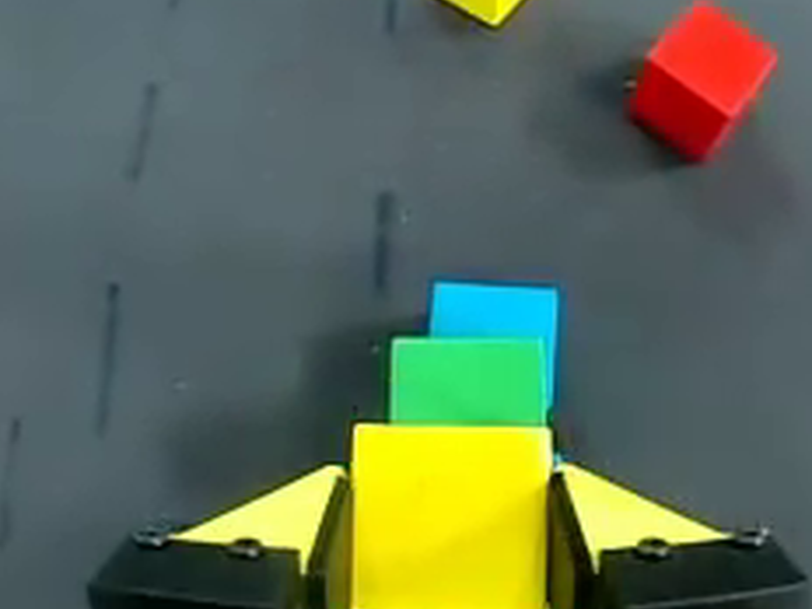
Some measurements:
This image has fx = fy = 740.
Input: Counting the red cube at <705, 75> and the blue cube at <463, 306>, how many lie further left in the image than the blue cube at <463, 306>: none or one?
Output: none
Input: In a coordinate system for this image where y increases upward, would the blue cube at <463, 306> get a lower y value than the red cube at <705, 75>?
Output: yes
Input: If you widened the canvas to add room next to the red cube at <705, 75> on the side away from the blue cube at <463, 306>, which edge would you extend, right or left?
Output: right
